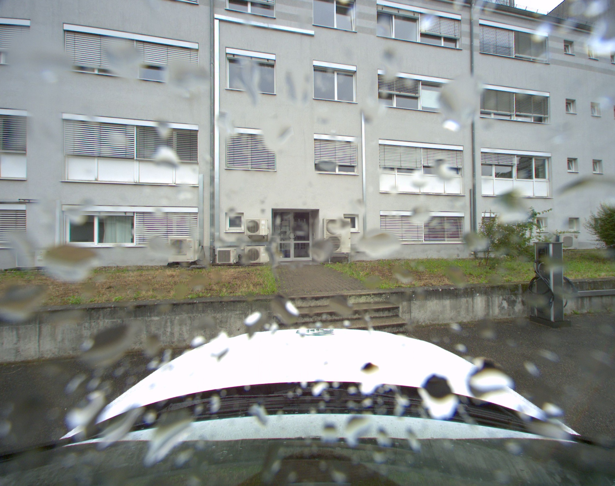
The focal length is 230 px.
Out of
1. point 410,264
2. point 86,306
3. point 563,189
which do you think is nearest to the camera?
point 86,306

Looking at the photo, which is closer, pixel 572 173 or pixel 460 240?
pixel 460 240

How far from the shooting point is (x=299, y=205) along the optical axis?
924 cm

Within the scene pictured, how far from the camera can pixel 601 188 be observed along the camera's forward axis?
1226 centimetres

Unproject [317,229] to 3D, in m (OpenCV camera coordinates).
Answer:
(0.25, -0.51, 9.70)

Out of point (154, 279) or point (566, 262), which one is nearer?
point (154, 279)

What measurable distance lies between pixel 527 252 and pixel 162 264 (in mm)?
13390

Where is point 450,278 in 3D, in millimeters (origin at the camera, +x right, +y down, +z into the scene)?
(2991, 780, 4954)

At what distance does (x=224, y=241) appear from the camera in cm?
865

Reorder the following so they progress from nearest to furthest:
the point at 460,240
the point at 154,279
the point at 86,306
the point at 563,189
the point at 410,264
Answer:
1. the point at 86,306
2. the point at 154,279
3. the point at 410,264
4. the point at 460,240
5. the point at 563,189

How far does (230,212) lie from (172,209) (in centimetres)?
203

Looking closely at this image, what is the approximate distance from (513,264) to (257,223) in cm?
827

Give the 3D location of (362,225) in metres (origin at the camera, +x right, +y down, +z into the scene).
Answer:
(2.17, -0.69, 9.75)

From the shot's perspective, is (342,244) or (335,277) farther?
(342,244)

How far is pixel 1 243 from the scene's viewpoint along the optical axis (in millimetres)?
7569

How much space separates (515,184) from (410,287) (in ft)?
37.8

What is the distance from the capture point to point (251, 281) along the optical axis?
488 centimetres

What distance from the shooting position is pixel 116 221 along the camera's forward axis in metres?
8.38

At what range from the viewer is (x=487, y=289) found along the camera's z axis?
4.41 meters

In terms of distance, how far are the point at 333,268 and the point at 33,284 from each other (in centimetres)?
709

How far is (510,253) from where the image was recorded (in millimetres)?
6362

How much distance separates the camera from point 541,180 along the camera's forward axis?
38.4 ft

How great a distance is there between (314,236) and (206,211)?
4512 mm
